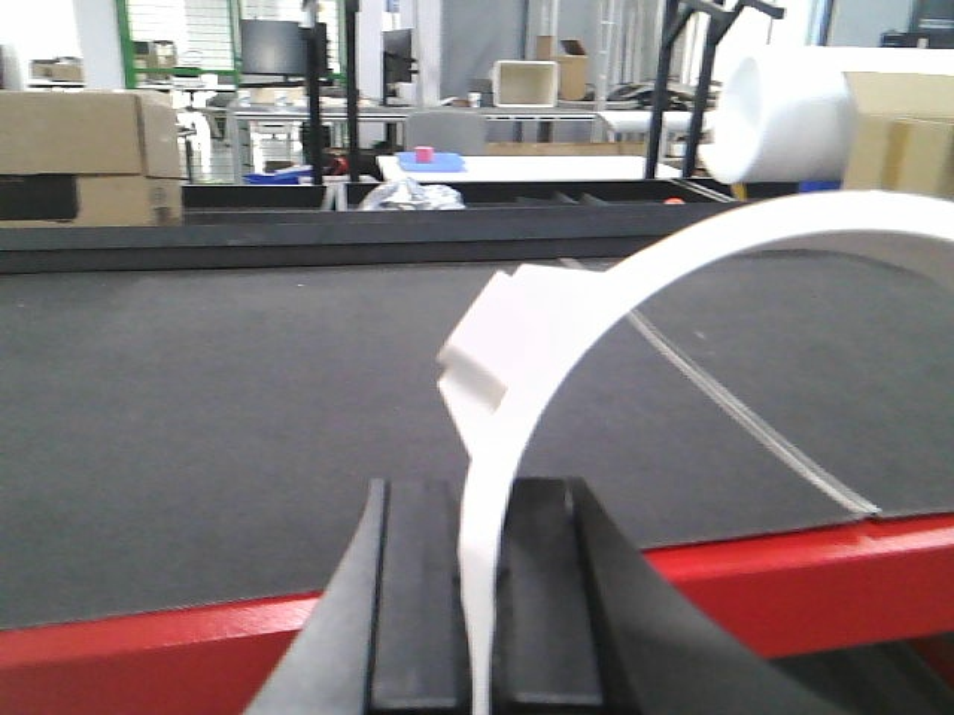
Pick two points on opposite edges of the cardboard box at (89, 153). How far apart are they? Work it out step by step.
Physical span ~ 21.2 cm
Edge pixels: (89, 91), (91, 224)
Span in pixels = sqrt((91 - 89)**2 + (224 - 91)**2) = 133 px
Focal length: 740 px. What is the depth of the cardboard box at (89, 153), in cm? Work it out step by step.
Distance = focal length * physical span / span in pixels = 740 * 21.2 / 133 = 118.0 cm
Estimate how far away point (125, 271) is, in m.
1.233
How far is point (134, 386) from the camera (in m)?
0.835
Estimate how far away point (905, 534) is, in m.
0.600
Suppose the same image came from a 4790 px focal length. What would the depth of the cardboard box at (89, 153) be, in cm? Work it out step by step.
Distance = focal length * physical span / span in pixels = 4790 * 21.2 / 133 = 763.5 cm
